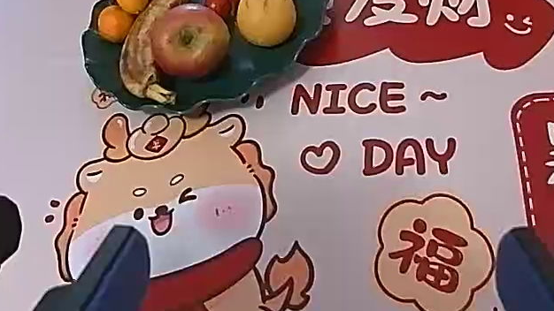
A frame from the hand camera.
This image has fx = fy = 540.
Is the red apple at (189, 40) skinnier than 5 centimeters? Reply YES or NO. NO
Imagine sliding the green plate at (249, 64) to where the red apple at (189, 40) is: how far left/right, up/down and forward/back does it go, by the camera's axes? Left 4.5 centimeters; up 1.9 centimeters; back 3.5 centimeters
